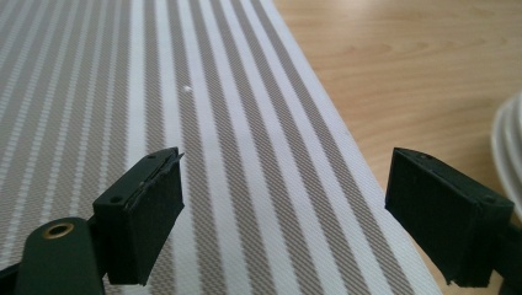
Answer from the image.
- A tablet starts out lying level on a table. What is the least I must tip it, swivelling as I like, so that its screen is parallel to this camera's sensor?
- approximately 38°
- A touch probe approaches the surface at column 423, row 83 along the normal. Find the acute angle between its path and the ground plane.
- approximately 90°
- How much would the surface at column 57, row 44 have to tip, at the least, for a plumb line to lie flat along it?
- approximately 90°
